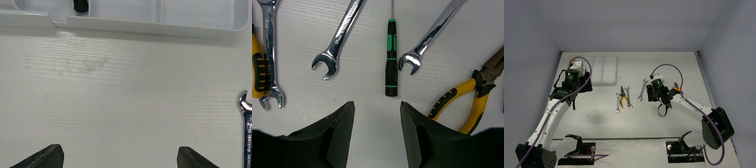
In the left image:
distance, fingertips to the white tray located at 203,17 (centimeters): 25.8
